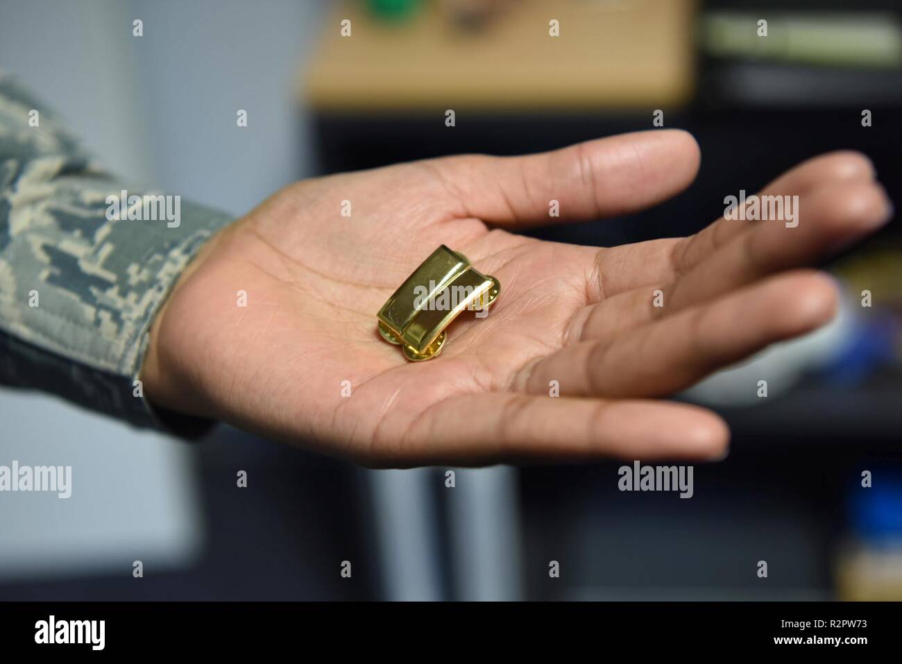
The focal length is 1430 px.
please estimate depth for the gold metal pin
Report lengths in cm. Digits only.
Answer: 28.0
